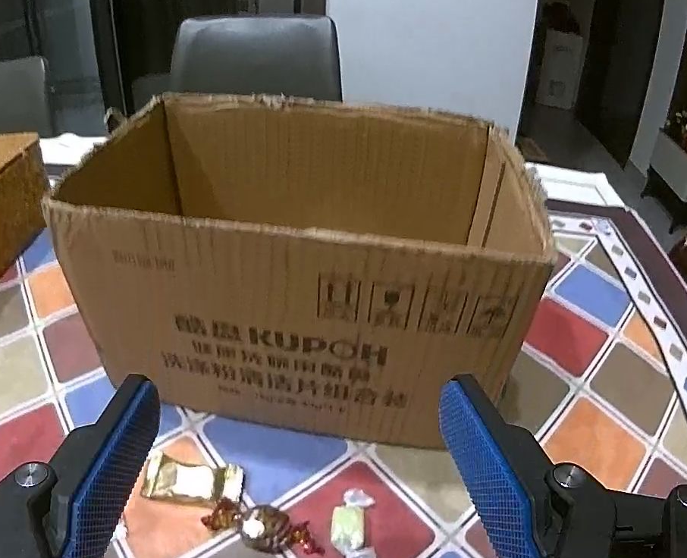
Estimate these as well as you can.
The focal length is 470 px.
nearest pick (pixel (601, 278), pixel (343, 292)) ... pixel (343, 292)
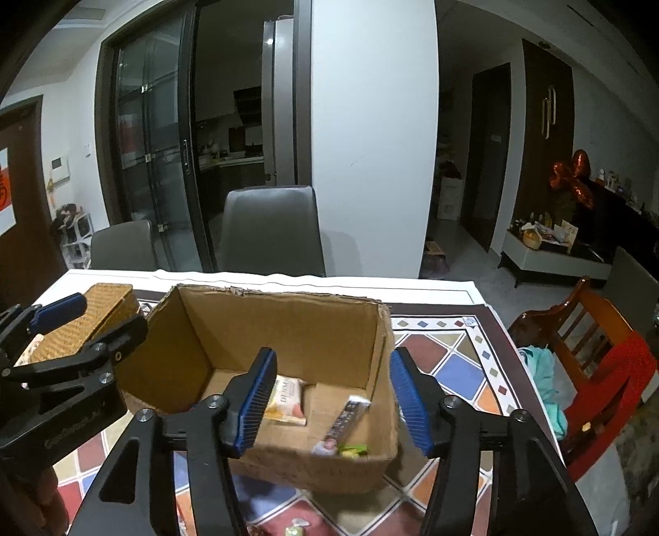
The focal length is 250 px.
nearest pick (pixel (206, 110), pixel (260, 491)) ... pixel (260, 491)
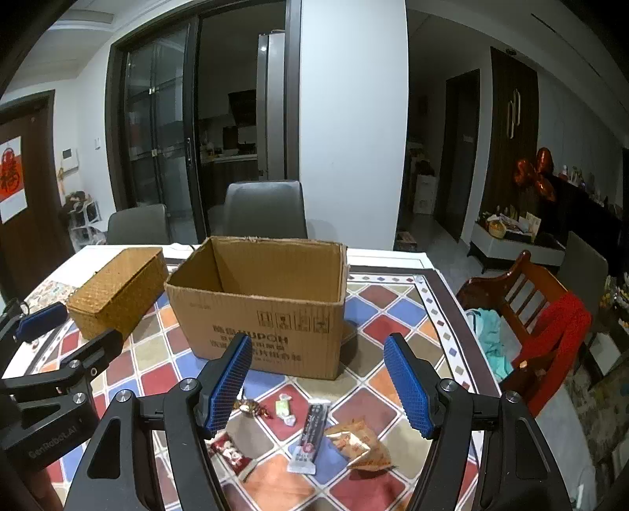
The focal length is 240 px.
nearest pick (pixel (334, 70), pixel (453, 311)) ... pixel (453, 311)
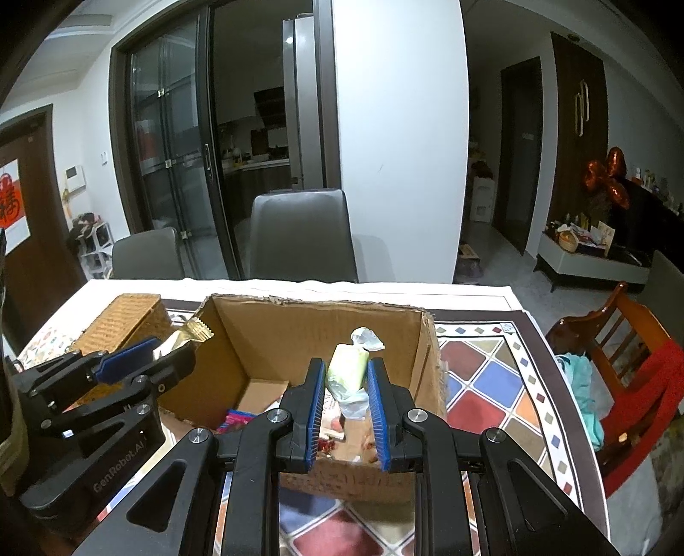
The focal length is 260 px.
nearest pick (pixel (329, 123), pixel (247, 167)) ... pixel (329, 123)
